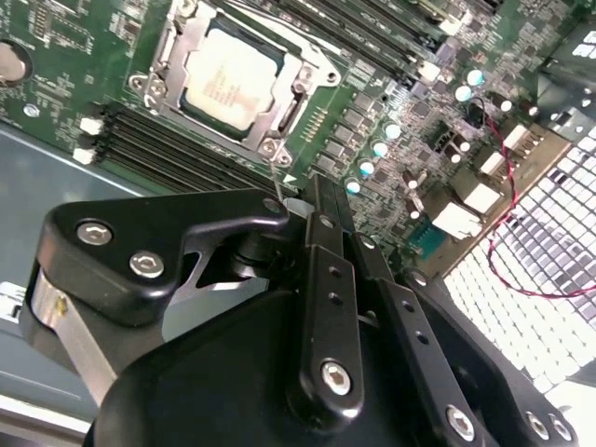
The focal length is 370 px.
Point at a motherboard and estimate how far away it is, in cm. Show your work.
Pixel: (184, 95)
Opposite edges: (25, 132), (543, 132)
Size in pixels = 543 - 25 = 518 px
Real size ≈ 30.4 cm
Distance from the camera = focal length * real size / size in pixels = 370 * 30.4 / 518 = 21.7 cm
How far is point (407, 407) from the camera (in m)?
0.069
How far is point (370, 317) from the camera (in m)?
0.094
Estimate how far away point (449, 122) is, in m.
0.212
